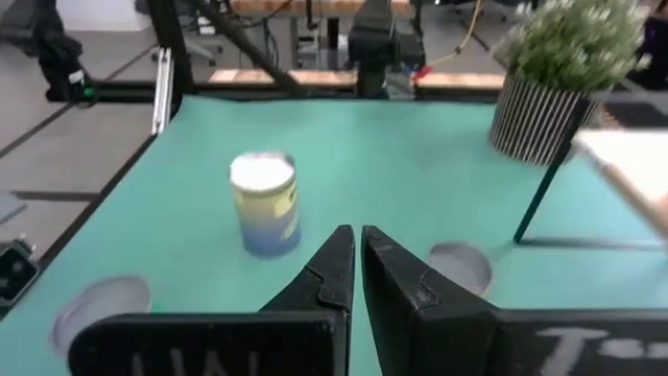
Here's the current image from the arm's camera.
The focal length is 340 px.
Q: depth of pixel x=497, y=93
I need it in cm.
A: approximately 68.3 centimetres
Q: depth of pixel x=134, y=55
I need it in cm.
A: approximately 316.1 centimetres
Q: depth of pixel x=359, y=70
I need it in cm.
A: approximately 63.1 centimetres
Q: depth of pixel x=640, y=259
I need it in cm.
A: approximately 37.2 centimetres
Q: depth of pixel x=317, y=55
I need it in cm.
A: approximately 275.6 centimetres
